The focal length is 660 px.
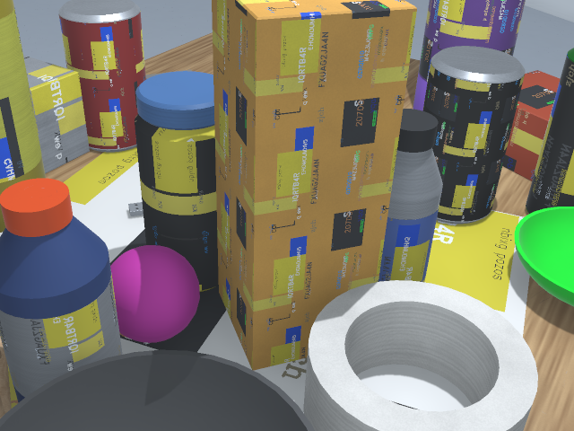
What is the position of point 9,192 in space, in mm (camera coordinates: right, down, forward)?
(-126, -10, 302)

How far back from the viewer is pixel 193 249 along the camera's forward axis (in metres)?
0.409

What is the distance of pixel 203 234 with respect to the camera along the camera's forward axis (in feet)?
1.330

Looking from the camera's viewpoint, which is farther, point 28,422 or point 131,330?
point 131,330

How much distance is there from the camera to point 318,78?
0.963ft

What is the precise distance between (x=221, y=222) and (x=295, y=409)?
130 mm

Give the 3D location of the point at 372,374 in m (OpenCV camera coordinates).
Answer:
(0.049, 0.091, 0.380)

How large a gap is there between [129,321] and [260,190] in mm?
113

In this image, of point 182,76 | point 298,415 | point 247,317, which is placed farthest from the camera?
point 182,76

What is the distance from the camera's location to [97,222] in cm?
50.0

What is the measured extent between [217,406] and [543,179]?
0.312m

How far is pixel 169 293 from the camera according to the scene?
1.199ft

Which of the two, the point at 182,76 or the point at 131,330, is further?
the point at 182,76

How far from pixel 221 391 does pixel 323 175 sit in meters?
0.117

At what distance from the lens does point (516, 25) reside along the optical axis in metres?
0.617

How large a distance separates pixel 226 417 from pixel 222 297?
0.367 feet

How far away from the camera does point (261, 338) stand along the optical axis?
14.44 inches

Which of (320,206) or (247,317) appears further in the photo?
(247,317)

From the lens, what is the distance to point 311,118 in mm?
303

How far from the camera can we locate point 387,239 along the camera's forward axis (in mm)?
388

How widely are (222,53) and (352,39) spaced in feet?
0.237

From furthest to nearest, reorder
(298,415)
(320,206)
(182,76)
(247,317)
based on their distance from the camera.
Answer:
(182,76) → (247,317) → (320,206) → (298,415)

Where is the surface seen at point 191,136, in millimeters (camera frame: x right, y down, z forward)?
(-53, -44, 370)
